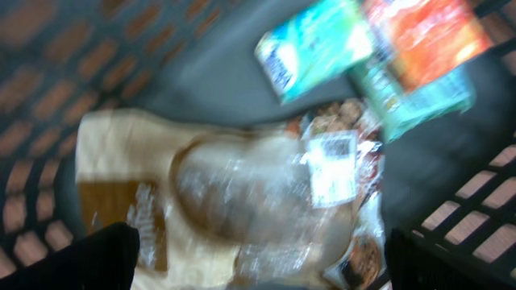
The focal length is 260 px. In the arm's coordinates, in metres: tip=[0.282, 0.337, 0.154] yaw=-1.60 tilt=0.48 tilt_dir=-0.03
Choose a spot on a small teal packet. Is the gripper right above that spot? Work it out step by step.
Small teal packet: at (312, 47)
Going straight down, the gripper lands at: (257, 196)
Gap right in the picture ≈ 0.039 m
Gap up in the picture ≈ 0.106 m
Picture right, in the arm's axes = (cos(yaw), sin(yaw)) = (cos(-1.60), sin(-1.60)) = (-0.029, -1.000)
Picture up, in the arm's axes = (-sin(yaw), cos(yaw)) = (1.000, -0.029)
Move = gap right × picture right + gap up × picture up = 0.039 × (-0.029, -1.000) + 0.106 × (1.000, -0.029) = (0.105, -0.042) m
Goal = tip + move = (0.282, 0.337) + (0.105, -0.042) = (0.387, 0.295) m
Length of the move = √(0.105² + (-0.042)²) = 0.113 m
Lined up (within 0.02 m)? 0.113 ≥ 0.02, so no
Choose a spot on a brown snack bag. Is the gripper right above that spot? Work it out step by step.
Brown snack bag: at (117, 201)
Going straight down, the gripper lands at: (257, 196)
Gap right in the picture ≈ -0.096 m
Gap up in the picture ≈ -0.004 m
Picture right, in the arm's axes = (cos(yaw), sin(yaw)) = (cos(-1.60), sin(-1.60)) = (-0.029, -1.000)
Picture up, in the arm's axes = (-sin(yaw), cos(yaw)) = (1.000, -0.029)
Move = gap right × picture right + gap up × picture up = -0.096 × (-0.029, -1.000) + (-0.004) × (1.000, -0.029) = (-0.001, 0.096) m
Goal = tip + move = (0.282, 0.337) + (-0.001, 0.096) = (0.281, 0.433) m
Length of the move = √((-0.001)² + 0.096²) = 0.096 m
Lined up (within 0.02 m)? 0.096 ≥ 0.02, so no
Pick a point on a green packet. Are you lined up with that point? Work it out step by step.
Green packet: at (404, 109)
Going straight down, the gripper lands at: (257, 196)
Gap right in the picture ≈ 0.107 m
Gap up in the picture ≈ 0.064 m
Picture right, in the arm's axes = (cos(yaw), sin(yaw)) = (cos(-1.60), sin(-1.60)) = (-0.029, -1.000)
Picture up, in the arm's axes = (-sin(yaw), cos(yaw)) = (1.000, -0.029)
Move = gap right × picture right + gap up × picture up = 0.107 × (-0.029, -1.000) + 0.064 × (1.000, -0.029) = (0.061, -0.109) m
Goal = tip + move = (0.282, 0.337) + (0.061, -0.109) = (0.343, 0.228) m
Length of the move = √(0.061² + (-0.109)²) = 0.125 m
Lined up (within 0.02 m)? 0.125 ≥ 0.02, so no
